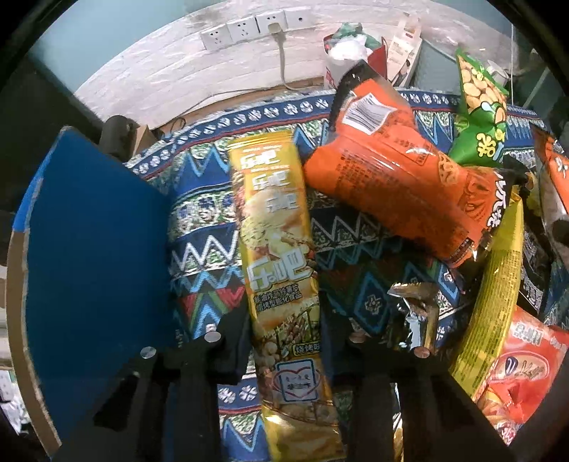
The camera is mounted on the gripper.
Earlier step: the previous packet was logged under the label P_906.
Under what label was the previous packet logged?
The previous packet was logged under the label P_906.
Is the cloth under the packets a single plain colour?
No, it has a multicoloured zigzag pattern.
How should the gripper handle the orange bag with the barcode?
Grip it gently, since the soft packaging could be crushed or torn.
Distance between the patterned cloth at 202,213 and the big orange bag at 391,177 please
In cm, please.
12.2
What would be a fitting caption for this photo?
A gripper reaches toward snack packets lying on a patterned cloth.
